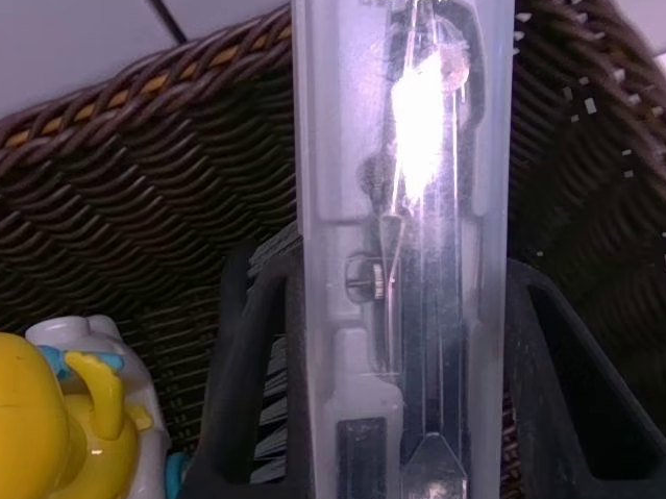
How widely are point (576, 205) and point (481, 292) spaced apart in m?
0.074

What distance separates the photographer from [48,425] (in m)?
0.168

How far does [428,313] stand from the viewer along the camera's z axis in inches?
5.46

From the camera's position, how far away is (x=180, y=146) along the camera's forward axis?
0.685 ft

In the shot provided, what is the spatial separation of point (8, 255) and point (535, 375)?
0.183 metres

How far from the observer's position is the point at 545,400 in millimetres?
107

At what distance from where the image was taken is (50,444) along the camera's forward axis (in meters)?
0.167

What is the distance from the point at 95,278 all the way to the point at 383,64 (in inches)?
6.37

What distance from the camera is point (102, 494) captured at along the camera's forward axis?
7.96 inches

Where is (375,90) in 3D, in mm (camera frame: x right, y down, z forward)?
(9, -31, 136)

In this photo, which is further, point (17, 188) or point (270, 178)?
point (270, 178)

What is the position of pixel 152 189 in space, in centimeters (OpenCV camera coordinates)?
(-5.8, -1.9, 22.1)

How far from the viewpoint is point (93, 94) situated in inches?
7.67

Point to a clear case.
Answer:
[404, 236]

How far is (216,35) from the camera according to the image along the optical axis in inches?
7.60

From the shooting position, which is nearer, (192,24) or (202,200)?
(192,24)

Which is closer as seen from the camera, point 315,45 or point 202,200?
point 315,45

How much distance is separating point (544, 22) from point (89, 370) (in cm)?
16.6
